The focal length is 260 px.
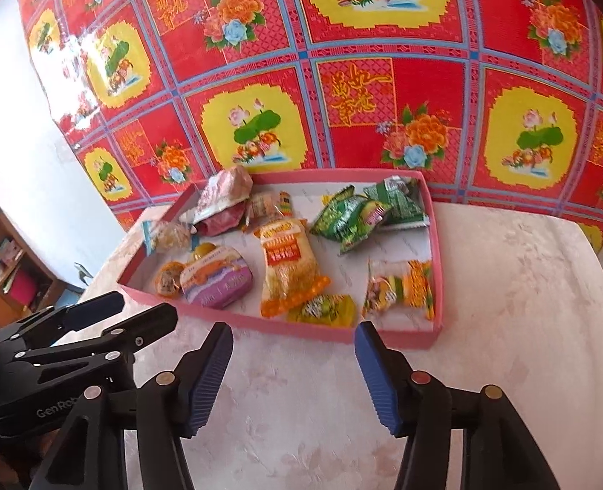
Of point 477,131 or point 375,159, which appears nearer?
point 477,131

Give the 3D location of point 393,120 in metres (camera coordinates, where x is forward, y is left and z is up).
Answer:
(0.209, -0.084, 0.114)

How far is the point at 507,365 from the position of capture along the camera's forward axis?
0.12m

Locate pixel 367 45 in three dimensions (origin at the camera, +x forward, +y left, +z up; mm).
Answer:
(164, -54, 165)

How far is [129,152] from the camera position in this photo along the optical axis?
29.8 cm

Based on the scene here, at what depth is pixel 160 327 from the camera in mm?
129

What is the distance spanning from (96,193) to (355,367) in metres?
0.54

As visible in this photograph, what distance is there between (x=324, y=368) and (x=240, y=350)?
6.3 cm

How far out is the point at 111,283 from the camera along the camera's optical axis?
25.8 cm

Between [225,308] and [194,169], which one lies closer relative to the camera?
[225,308]

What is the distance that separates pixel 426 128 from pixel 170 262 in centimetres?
28.0

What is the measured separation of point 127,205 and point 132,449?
15.70 inches

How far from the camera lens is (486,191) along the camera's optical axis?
225 millimetres

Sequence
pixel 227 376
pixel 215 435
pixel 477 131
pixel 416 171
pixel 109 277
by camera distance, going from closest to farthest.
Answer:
1. pixel 215 435
2. pixel 227 376
3. pixel 477 131
4. pixel 416 171
5. pixel 109 277

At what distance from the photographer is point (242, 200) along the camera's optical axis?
0.26 m

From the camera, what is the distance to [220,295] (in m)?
0.20

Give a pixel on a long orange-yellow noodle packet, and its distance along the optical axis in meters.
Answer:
(288,263), 0.187 meters

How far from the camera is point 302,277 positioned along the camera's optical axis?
182 mm
